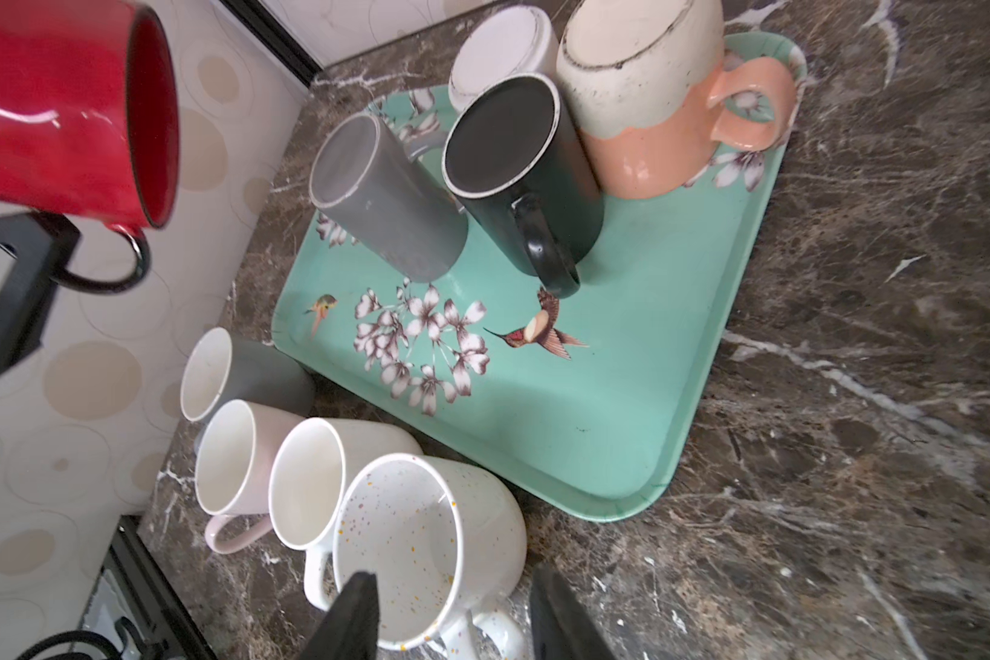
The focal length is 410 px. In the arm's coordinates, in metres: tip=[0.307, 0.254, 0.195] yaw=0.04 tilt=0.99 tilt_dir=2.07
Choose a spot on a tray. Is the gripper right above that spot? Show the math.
Tray: at (573, 419)
Where the gripper would land: (628, 555)
Error right in the image ≈ -0.020 m
Error up in the image ≈ 0.078 m
Image right, in the arm's axes = (cos(yaw), sin(yaw)) = (cos(0.04), sin(0.04)) = (0.999, 0.040)
Image up, in the arm's axes = (-sin(yaw), cos(yaw)) = (-0.040, 0.999)
Move = error right * image right + error up * image up = -0.020 * (0.999, 0.040) + 0.078 * (-0.040, 0.999) = (-0.023, 0.077) m
Goal = tip + move = (0.307, 0.254) + (-0.023, 0.077) = (0.284, 0.331) m
Distance to move = sqrt((-0.023)^2 + 0.077^2) = 0.080 m
Lined up (within 0.02 m)? 0.080 >= 0.02, so no
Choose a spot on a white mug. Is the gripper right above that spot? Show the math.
White mug: at (428, 530)
Where the gripper would land: (628, 555)
Error right in the image ≈ -0.135 m
Error up in the image ≈ 0.014 m
Image right, in the arm's axes = (cos(yaw), sin(yaw)) = (cos(0.04), sin(0.04)) = (0.999, 0.040)
Image up, in the arm's axes = (-sin(yaw), cos(yaw)) = (-0.040, 0.999)
Move = error right * image right + error up * image up = -0.135 * (0.999, 0.040) + 0.014 * (-0.040, 0.999) = (-0.135, 0.009) m
Goal = tip + move = (0.307, 0.254) + (-0.135, 0.009) = (0.172, 0.263) m
Distance to move = sqrt((-0.135)^2 + 0.009^2) = 0.135 m
Lined up (within 0.02 m)? 0.135 >= 0.02, so no
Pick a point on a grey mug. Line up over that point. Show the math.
Grey mug: at (372, 190)
Where the gripper would land: (628, 555)
Error right in the image ≈ -0.110 m
Error up in the image ≈ 0.222 m
Image right, in the arm's axes = (cos(yaw), sin(yaw)) = (cos(0.04), sin(0.04)) = (0.999, 0.040)
Image up, in the arm's axes = (-sin(yaw), cos(yaw)) = (-0.040, 0.999)
Move = error right * image right + error up * image up = -0.110 * (0.999, 0.040) + 0.222 * (-0.040, 0.999) = (-0.119, 0.217) m
Goal = tip + move = (0.307, 0.254) + (-0.119, 0.217) = (0.188, 0.471) m
Distance to move = sqrt((-0.119)^2 + 0.217^2) = 0.247 m
Lined up before the move (within 0.02 m)? 0.247 >= 0.02, so no
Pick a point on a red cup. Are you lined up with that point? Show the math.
Red cup: at (26, 94)
Where the gripper would land: (628, 555)
Error right in the image ≈ -0.122 m
Error up in the image ≈ 0.149 m
Image right, in the arm's axes = (cos(yaw), sin(yaw)) = (cos(0.04), sin(0.04)) = (0.999, 0.040)
Image up, in the arm's axes = (-sin(yaw), cos(yaw)) = (-0.040, 0.999)
Move = error right * image right + error up * image up = -0.122 * (0.999, 0.040) + 0.149 * (-0.040, 0.999) = (-0.128, 0.144) m
Goal = tip + move = (0.307, 0.254) + (-0.128, 0.144) = (0.179, 0.398) m
Distance to move = sqrt((-0.128)^2 + 0.144^2) = 0.193 m
Lined up (within 0.02 m)? 0.193 >= 0.02, so no
